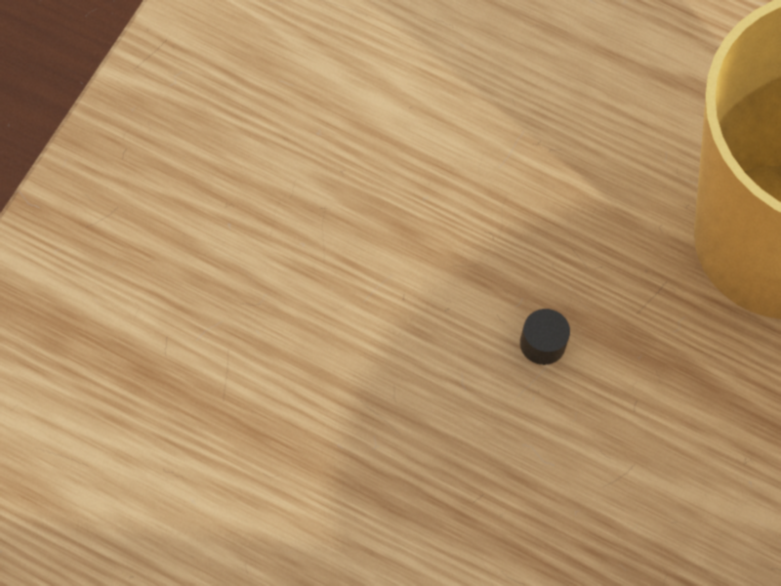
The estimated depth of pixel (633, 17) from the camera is 852 millimeters.
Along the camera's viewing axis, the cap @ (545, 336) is 784 millimeters out.
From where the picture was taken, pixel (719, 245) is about 776 millimeters away.
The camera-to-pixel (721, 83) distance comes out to 751 millimeters.
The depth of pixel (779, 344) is 800 millimeters.
